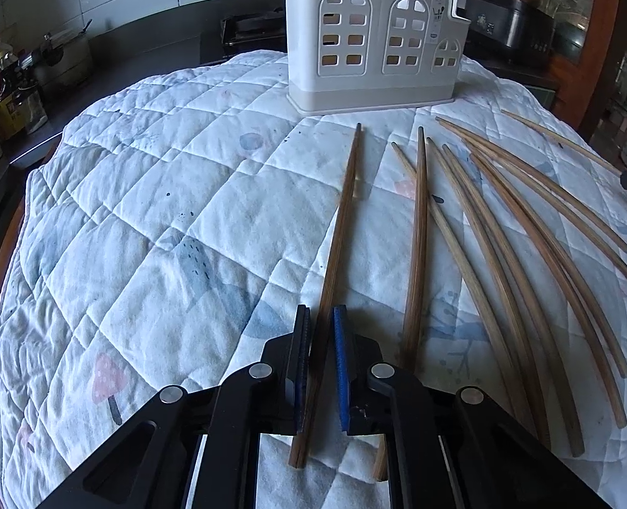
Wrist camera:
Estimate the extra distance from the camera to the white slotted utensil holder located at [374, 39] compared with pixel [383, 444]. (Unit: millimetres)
100
